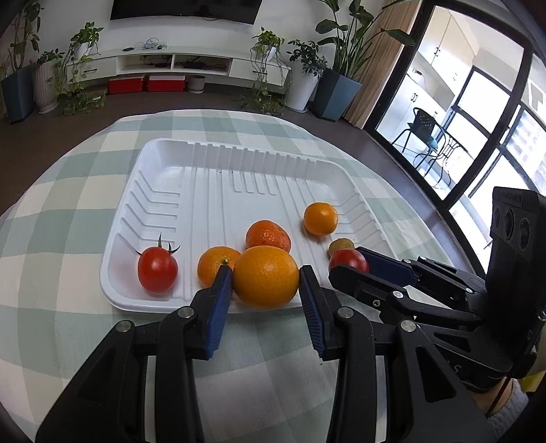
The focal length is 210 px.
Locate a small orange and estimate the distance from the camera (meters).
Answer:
[320, 219], 0.223 meters

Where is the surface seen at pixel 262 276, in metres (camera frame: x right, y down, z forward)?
(-0.005, 0.025, 0.096)

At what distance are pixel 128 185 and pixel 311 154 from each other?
1.018 ft

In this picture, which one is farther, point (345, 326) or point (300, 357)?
point (300, 357)

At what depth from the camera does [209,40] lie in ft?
4.534

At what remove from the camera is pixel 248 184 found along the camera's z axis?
266 millimetres

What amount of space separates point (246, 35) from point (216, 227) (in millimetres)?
2160

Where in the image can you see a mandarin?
(216,264)

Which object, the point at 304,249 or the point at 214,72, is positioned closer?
the point at 304,249

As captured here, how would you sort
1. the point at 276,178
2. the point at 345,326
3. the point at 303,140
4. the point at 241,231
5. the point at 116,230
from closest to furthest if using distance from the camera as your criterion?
the point at 345,326
the point at 116,230
the point at 241,231
the point at 276,178
the point at 303,140

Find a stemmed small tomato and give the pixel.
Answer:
(157,274)

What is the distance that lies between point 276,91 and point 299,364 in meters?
2.220

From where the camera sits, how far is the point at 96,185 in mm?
184

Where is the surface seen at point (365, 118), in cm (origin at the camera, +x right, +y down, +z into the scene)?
(116.5, -127.8, 228.7)

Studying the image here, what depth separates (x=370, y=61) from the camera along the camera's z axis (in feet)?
5.820

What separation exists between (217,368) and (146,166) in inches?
8.25

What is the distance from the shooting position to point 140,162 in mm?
189

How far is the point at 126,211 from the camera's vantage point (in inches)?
6.02

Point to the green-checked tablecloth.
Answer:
(64, 217)

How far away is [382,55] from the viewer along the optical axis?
5.437 ft

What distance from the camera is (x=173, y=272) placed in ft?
0.479
